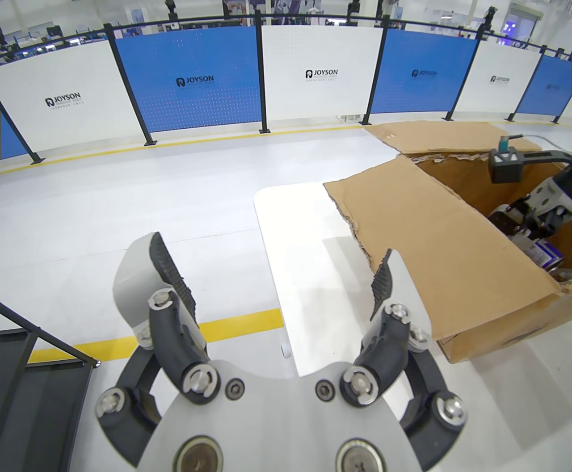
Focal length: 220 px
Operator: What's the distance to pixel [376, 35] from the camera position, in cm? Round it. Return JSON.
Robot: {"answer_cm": 224}
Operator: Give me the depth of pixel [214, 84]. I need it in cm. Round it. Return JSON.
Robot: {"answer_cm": 231}
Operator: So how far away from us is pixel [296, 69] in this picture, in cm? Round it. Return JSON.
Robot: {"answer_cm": 236}
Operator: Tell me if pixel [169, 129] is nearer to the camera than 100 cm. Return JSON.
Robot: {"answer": false}
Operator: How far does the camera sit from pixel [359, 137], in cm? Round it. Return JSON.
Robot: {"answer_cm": 262}
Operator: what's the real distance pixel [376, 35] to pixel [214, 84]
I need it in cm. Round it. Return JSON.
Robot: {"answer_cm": 191}
